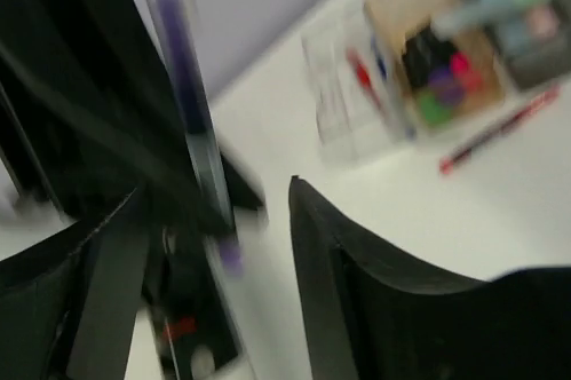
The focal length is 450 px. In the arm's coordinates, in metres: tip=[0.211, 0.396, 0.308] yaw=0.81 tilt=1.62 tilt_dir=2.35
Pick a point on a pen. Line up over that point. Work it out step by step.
Pen: pixel (542, 100)
Spot straight below the gripper: (227, 195)
Gap right in the image ≈ 0.133 m
Gap up in the image ≈ 0.191 m
Image right, in the arm's axes = (cos(yaw), sin(yaw)) = (cos(0.81), sin(0.81)) = (0.689, 0.724)
Image up, in the arm's axes = (-sin(yaw), cos(yaw)) = (-0.724, 0.689)
Move = gap right · image right + gap up · image up = 0.133 · (0.689, 0.724) + 0.191 · (-0.724, 0.689) = (-0.047, 0.228) m
Goal = tip + move = (0.211, 0.396) + (-0.047, 0.228) = (0.164, 0.624) m
Distance to move = √((-0.047)² + 0.228²) = 0.233 m
Lined up to begin with (within 0.02 m)? 0.233 ≥ 0.02, so no
